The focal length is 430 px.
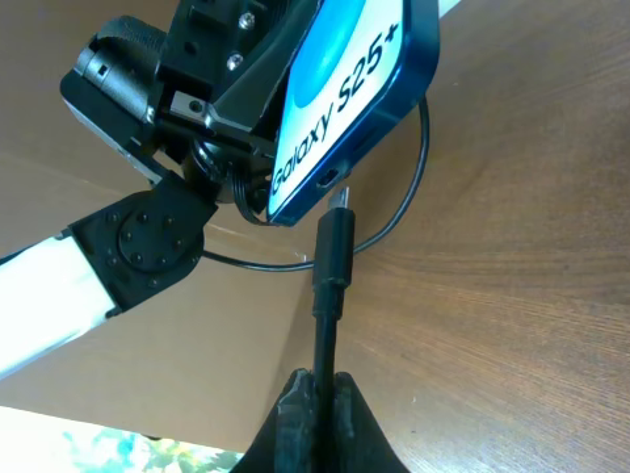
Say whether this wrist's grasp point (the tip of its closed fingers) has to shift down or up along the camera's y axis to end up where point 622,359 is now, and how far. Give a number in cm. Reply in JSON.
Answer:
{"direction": "down", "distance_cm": 3.9}

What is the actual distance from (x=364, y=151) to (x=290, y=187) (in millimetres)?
30

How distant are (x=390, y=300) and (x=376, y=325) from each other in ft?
0.13

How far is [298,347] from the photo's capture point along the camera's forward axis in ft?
2.60

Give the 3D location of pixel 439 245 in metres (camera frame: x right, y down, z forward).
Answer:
(0.139, 0.010, 0.472)

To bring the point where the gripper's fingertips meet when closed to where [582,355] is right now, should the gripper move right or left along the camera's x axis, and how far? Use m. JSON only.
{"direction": "right", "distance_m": 0.173}

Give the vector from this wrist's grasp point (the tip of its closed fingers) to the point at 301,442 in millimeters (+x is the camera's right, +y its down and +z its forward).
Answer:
(-5, -4, -32)

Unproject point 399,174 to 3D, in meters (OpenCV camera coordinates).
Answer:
(0.127, -0.093, 0.632)

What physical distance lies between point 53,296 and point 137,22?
0.557ft

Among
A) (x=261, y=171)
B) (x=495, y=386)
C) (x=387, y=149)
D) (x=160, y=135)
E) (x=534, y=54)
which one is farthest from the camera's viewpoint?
(x=387, y=149)

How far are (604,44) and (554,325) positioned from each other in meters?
0.24

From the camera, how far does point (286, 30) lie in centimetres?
15.0

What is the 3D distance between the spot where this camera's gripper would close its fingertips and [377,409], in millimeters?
420

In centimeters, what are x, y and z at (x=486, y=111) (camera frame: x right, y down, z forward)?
(19.4, -14.1, 47.3)

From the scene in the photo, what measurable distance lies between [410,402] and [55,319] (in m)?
0.33

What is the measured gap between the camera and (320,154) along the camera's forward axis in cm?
10.2

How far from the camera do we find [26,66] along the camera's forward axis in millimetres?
763

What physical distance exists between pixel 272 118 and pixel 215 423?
79.6 centimetres

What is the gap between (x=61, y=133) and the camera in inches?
30.36

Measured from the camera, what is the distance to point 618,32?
0.33 meters

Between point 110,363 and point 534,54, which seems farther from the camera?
point 110,363

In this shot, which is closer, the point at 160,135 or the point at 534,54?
the point at 160,135

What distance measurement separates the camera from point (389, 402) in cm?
46.3

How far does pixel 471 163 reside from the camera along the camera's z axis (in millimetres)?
464

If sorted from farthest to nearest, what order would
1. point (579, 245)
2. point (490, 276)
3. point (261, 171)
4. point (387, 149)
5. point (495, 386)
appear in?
point (387, 149) > point (490, 276) > point (495, 386) > point (579, 245) > point (261, 171)

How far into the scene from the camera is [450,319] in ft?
1.34

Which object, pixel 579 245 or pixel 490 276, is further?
pixel 490 276
